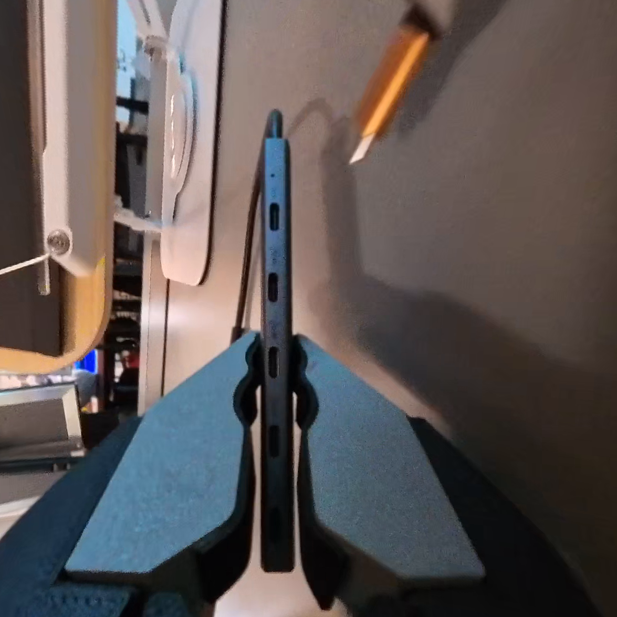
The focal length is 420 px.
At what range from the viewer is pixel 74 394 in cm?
67.0

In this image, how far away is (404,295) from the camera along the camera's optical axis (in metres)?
0.129

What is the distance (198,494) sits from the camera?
0.071 m

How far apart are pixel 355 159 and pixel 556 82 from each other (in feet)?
0.221

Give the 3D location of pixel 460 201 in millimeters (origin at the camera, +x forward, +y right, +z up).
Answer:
(115, 37, 25)

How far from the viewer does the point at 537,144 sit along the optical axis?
0.324ft

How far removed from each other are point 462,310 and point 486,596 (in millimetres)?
67

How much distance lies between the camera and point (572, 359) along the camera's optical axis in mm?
86

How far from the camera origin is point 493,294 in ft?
0.337

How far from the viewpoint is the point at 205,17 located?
12.36 inches

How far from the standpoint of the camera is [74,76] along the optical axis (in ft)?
0.680

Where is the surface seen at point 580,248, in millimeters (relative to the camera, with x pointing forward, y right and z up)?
(88, 51, 10)

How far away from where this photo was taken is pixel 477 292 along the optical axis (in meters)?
0.107

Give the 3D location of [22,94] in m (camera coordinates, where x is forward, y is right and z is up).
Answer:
(0.221, -0.143, 0.103)
